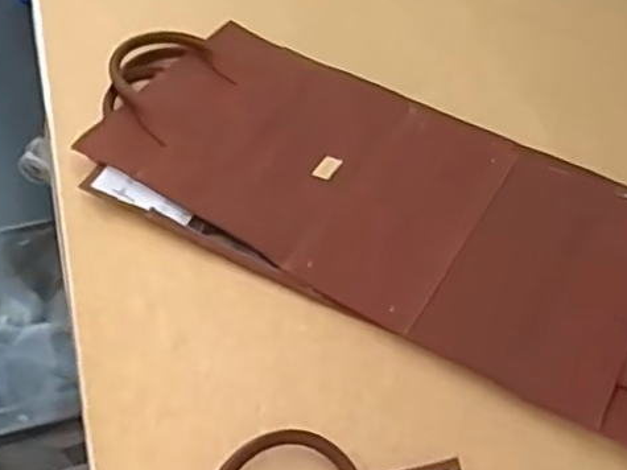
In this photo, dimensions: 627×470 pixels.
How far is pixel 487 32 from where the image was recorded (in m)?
0.84

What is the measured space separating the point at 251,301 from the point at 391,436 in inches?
5.80

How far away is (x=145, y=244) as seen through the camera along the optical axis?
0.63 m

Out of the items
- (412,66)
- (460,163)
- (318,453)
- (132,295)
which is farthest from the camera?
(412,66)

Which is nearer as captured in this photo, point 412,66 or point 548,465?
point 548,465

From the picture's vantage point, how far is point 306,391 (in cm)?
56.5

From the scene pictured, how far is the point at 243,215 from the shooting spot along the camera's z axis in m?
0.65

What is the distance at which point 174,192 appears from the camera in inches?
25.43

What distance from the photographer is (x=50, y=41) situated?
773 mm

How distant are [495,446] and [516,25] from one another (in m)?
0.50

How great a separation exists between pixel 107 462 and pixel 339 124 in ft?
1.20

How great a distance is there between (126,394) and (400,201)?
0.28 metres

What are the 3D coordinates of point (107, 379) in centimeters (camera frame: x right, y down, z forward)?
(-14.5, 10.2, 55.2)

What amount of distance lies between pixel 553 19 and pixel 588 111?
14.5 centimetres

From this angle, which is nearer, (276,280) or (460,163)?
(276,280)

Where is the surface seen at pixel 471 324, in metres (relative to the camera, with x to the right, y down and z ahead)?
(0.120, 0.068, 0.598)

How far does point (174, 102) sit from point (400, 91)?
22.8 centimetres

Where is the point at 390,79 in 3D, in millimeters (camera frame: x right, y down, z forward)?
(77, -156, 791)

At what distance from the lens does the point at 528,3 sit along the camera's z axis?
2.926ft

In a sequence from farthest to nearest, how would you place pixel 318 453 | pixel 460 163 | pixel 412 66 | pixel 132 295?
pixel 412 66, pixel 460 163, pixel 132 295, pixel 318 453

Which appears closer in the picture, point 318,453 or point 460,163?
point 318,453

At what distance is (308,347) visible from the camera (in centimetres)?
58.7

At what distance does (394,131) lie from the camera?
72.5 centimetres
